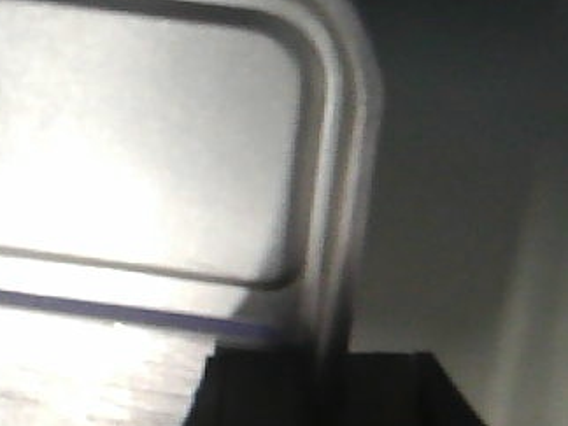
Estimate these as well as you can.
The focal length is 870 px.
* **sensor-to-silver tray at (x=14, y=191) distance:** 5 inches
* **pixel (x=9, y=267) depth value:** 5 inches
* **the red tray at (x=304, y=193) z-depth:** not in the image
* **farther item, pixel (x=305, y=197) vs the grey tray at (x=521, y=139):** the grey tray at (x=521, y=139)
